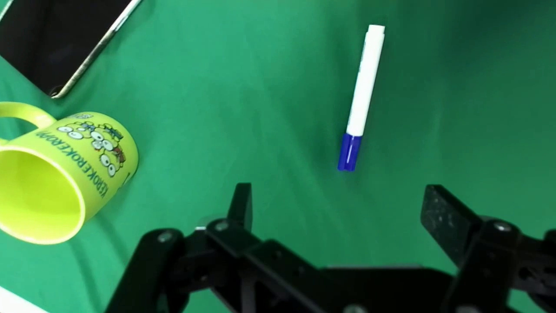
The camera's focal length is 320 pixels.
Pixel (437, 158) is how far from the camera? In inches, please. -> ~12.4 in
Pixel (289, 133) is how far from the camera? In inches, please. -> ~12.3 in
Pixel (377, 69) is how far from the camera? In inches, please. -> ~11.2 in
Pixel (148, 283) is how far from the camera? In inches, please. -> ~3.4 in
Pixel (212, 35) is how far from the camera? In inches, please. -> ~11.0 in
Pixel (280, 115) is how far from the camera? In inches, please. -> ~12.1 in
